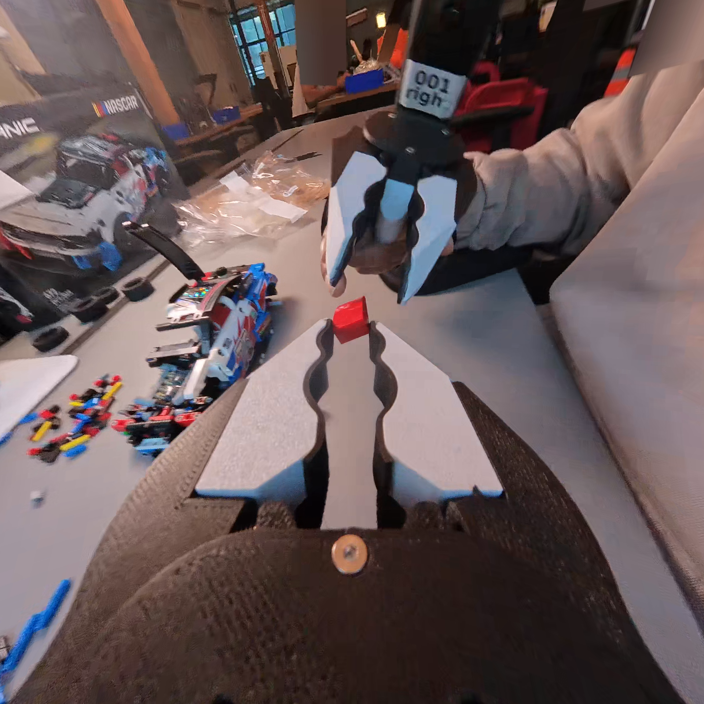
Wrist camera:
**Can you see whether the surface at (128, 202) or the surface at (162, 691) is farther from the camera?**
The surface at (128, 202).

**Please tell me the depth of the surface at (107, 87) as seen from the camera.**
Around 52.2cm.

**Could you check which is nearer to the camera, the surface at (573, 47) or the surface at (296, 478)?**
The surface at (296, 478).

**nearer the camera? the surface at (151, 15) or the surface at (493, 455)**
The surface at (493, 455).

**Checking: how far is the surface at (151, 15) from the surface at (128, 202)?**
Around 517.7cm.

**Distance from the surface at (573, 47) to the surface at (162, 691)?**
Around 132.2cm.

